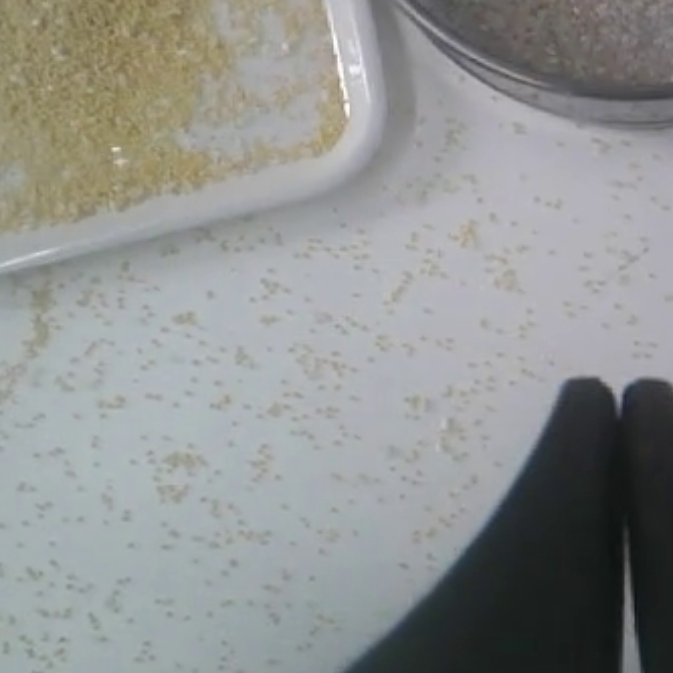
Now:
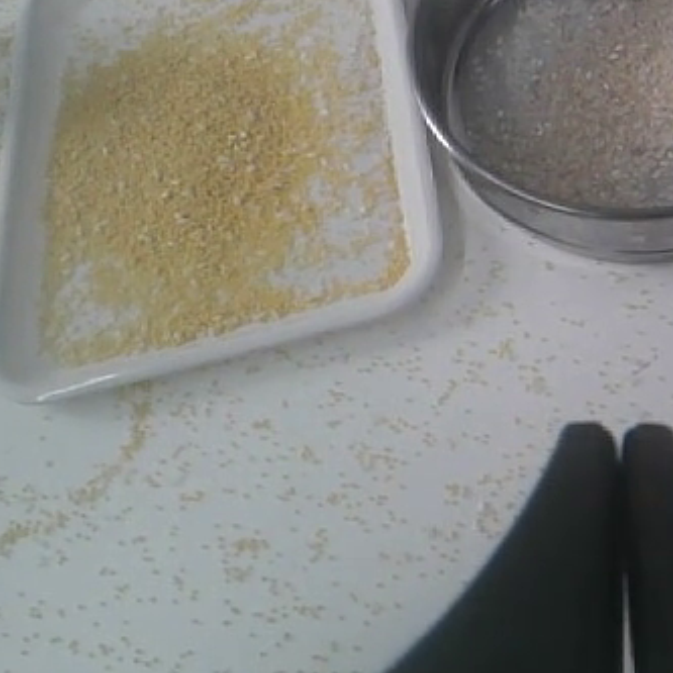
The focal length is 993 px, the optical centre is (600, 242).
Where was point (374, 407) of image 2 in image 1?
[316, 302]
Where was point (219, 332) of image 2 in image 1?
[123, 205]
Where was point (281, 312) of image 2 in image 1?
[196, 181]
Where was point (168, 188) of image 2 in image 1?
[40, 13]
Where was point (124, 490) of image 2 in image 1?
[32, 393]
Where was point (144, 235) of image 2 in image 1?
[16, 74]
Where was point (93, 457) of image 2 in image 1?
out of view
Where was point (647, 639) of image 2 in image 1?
on the gripper
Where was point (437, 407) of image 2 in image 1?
[390, 304]
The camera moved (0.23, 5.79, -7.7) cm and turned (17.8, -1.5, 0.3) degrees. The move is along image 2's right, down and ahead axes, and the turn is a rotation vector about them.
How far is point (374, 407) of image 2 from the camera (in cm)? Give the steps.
In image 1: (316, 302)
Lens distortion: small
With the camera's turn undone = (316, 302) rotated by (-17.8, 1.5, -0.3) degrees = (326, 628)
Disparity in y = 628 - 407 = 221 px
Pixels from centre = 628 - 242 = 386 px
Depth = (focal length × move down - pixels from centre × move ahead) / disparity = (993 × 5.79 - 386 × (-7.7)) / 221 = (5749.47 - (-2972.2)) / 221 = 8721.67 / 221 = 39.5 cm
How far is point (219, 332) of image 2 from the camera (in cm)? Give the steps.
In image 1: (123, 205)
Lens distortion: small
With the camera's turn undone = (123, 205) rotated by (-17.8, 1.5, -0.3) degrees = (138, 522)
Disparity in y = 522 - 332 = 190 px
Pixels from centre = 522 - 242 = 280 px
Depth = (focal length × move down - pixels from centre × move ahead) / disparity = (993 × 5.79 - 280 × (-7.7)) / 190 = (5749.47 - (-2156)) / 190 = 7905.47 / 190 = 41.6 cm
